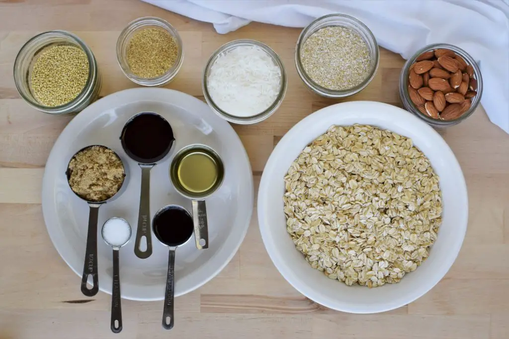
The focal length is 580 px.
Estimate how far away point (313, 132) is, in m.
0.577
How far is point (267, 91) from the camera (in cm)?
58.5
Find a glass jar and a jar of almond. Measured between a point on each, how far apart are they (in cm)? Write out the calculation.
Glass jar: pixel (31, 59), depth ≈ 61.4 cm
Jar of almond: pixel (441, 84), depth ≈ 57.4 cm
Gap across the image ≈ 42.3 cm
Depth gap = 61.4 - 57.4 = 4.0 cm
Straight-line distance = sqrt(gap across the image^2 + depth gap^2) = sqrt(42.3^2 + 4.0^2) = 42.5 cm
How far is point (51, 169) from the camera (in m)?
0.608
